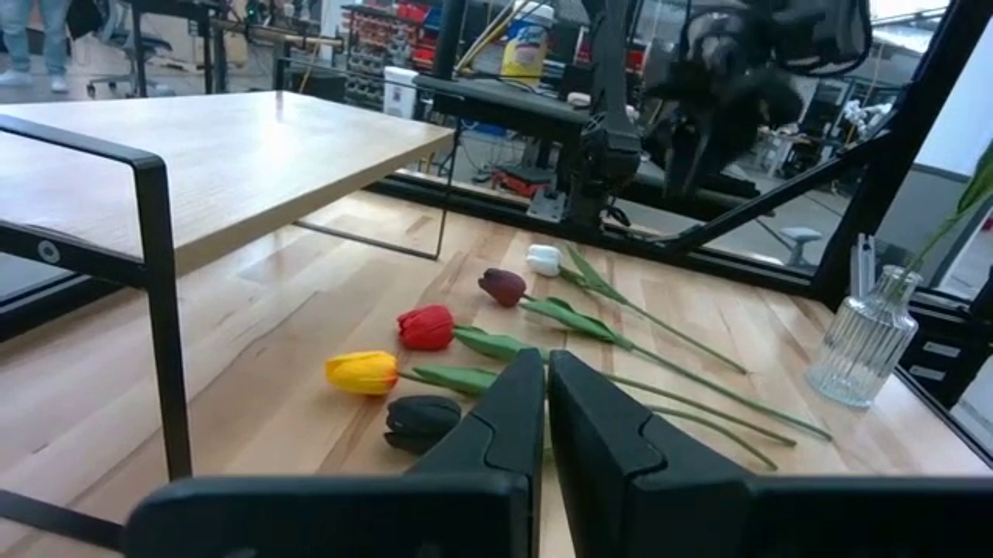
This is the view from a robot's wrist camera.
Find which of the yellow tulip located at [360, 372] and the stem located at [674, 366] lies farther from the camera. stem
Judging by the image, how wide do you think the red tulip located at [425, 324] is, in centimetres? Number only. 4.5
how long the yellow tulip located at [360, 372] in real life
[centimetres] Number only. 4.7
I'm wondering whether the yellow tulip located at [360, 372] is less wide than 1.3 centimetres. No.
